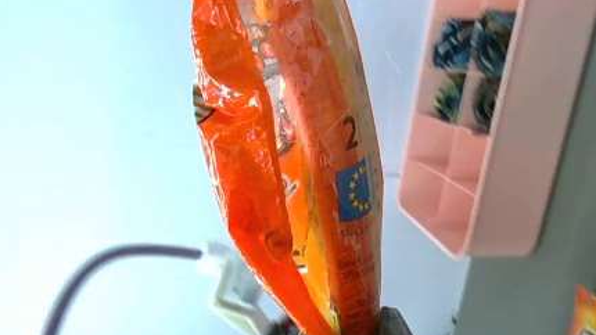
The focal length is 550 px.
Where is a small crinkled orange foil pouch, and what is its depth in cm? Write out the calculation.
Pixel: (280, 94)
Edges: (220, 206), (379, 160)
Apparent span = √((379 − 220)² + (206 − 160)²) = 166 px
Real span ≈ 3.2 cm
Depth = focal length × real span ÷ apparent span = 550 × 3.2 ÷ 166 = 10.6 cm
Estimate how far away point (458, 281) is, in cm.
78.6
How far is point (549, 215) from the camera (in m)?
0.536
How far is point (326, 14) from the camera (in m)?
0.097
